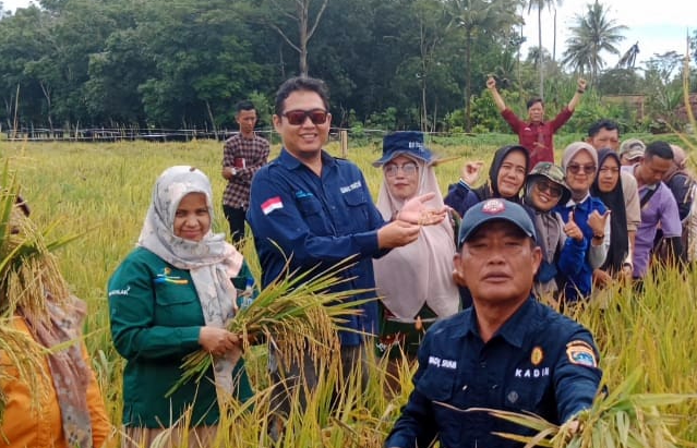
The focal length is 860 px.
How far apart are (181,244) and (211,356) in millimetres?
407

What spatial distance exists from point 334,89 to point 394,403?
40.1 m

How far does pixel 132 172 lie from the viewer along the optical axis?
48.7 ft

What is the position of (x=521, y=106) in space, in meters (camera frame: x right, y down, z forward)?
(8.47, -5.76, 40.98)

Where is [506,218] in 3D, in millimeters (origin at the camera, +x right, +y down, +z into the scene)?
(399, -14, 2126)

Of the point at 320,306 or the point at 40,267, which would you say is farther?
the point at 320,306

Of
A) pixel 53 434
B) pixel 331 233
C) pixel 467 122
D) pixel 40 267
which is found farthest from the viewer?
pixel 467 122

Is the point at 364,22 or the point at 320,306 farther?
the point at 364,22

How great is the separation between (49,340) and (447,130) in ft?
132

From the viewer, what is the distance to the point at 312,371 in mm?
3336

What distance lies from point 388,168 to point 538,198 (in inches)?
38.7

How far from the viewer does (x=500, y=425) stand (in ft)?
6.64

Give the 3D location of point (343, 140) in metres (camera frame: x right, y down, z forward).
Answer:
(-0.06, -1.26, 12.96)

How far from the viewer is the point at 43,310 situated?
6.90 feet

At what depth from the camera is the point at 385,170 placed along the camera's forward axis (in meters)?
4.25

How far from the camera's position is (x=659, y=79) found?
2.23 metres

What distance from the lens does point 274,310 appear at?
3130 millimetres

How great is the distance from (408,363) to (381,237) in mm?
717

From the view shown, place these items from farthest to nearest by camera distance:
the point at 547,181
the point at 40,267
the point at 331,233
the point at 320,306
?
the point at 547,181 → the point at 331,233 → the point at 320,306 → the point at 40,267

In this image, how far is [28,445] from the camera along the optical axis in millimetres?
2531

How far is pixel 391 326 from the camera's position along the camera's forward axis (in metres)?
4.05

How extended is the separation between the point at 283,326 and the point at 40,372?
1.33 meters

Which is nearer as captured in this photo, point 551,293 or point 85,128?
point 551,293
